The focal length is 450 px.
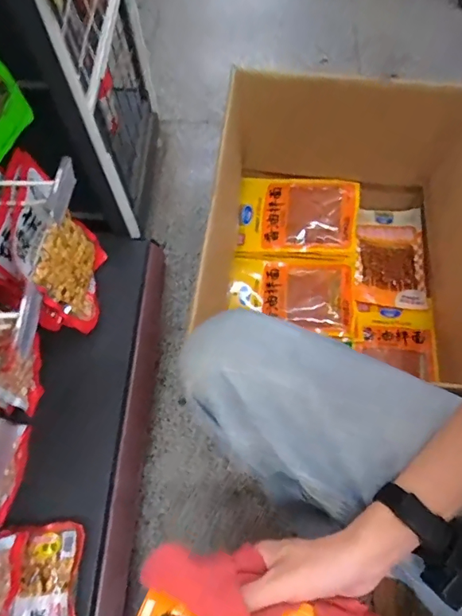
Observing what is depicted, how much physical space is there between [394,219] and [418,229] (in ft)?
0.193

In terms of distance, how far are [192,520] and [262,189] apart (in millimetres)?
680

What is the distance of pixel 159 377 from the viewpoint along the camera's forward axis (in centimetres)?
90.9

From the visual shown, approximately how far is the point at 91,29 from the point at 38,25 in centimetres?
15.2

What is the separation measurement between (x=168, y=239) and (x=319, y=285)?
36.2 cm

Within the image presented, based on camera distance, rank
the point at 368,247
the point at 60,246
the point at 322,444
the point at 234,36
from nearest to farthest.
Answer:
the point at 322,444, the point at 60,246, the point at 368,247, the point at 234,36

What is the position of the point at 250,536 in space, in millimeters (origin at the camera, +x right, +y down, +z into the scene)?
(35, 413, 780)

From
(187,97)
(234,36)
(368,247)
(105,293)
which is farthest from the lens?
(234,36)

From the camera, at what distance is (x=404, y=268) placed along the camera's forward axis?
964 millimetres

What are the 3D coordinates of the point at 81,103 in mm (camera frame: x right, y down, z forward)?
(-202, -277, 646)

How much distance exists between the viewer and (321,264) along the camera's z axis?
37.21 inches

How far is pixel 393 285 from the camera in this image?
0.941 m

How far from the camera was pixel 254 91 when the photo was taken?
2.622 feet

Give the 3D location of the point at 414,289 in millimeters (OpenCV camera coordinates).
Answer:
(394, -38, 942)

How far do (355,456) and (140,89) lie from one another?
0.922m

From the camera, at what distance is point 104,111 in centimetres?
79.3

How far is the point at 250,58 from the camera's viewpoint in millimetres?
1673

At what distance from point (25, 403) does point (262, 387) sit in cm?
39.8

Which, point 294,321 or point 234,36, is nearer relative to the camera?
point 294,321

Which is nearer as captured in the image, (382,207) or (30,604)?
(30,604)

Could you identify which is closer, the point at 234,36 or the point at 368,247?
the point at 368,247

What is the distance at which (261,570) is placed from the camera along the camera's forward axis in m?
0.365

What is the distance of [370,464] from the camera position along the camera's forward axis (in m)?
0.394
